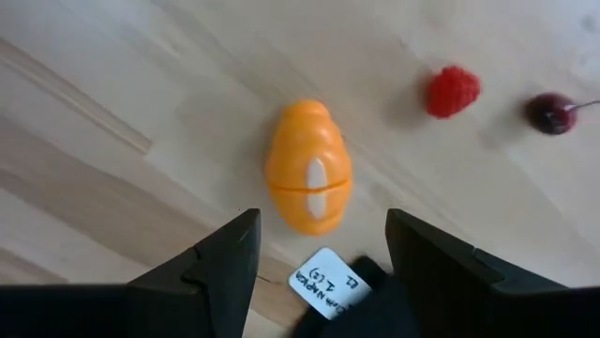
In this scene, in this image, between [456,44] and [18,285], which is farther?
[456,44]

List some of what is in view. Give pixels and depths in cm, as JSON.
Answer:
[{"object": "dark cherry", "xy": [550, 112], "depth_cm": 16.4}, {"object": "red raspberry", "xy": [453, 91], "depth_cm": 15.4}]

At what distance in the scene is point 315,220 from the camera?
152 mm

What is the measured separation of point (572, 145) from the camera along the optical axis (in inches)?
7.79

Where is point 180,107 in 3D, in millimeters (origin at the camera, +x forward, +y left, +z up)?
(158, 63, 33)

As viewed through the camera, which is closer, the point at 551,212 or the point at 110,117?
the point at 110,117

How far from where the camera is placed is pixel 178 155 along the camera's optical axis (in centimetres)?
16.5

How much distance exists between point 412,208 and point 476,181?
46 millimetres

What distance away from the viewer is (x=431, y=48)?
0.170 metres

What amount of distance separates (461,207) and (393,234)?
128mm

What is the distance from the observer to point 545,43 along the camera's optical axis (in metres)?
0.176

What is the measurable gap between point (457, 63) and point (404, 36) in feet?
0.119

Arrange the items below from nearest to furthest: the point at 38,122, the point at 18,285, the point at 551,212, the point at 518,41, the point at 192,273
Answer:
1. the point at 18,285
2. the point at 192,273
3. the point at 38,122
4. the point at 518,41
5. the point at 551,212

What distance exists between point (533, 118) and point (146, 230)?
233mm

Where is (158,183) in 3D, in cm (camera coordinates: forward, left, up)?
(16.8, 7.9, -0.6)

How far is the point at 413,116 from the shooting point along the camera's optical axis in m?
0.180

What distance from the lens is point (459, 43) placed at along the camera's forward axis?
0.171 m

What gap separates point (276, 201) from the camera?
0.155 meters
